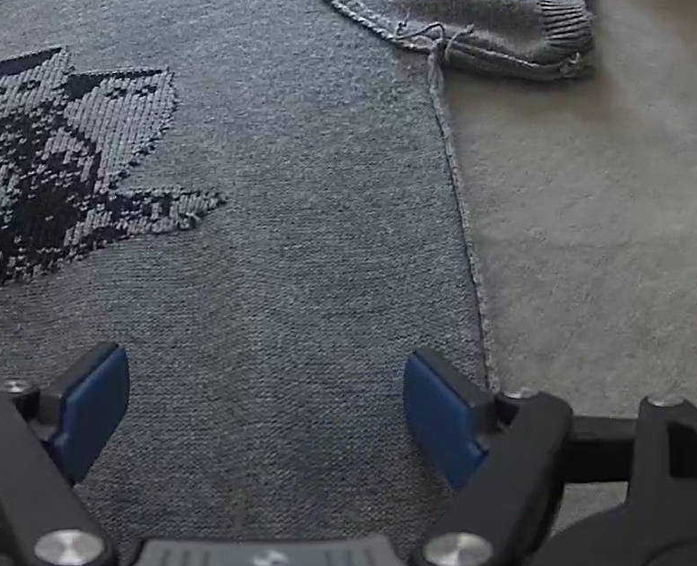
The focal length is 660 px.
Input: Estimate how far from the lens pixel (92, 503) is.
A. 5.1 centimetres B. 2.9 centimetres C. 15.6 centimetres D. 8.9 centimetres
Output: C
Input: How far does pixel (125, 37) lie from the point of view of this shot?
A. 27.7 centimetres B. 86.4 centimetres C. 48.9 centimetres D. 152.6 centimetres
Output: A
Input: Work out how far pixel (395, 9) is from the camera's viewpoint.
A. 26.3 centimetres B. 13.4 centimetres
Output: A
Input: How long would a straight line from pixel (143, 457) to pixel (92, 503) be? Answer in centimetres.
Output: 1.8 centimetres
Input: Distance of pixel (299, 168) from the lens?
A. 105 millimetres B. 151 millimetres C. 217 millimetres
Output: C
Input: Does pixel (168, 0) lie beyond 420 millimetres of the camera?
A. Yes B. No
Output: B
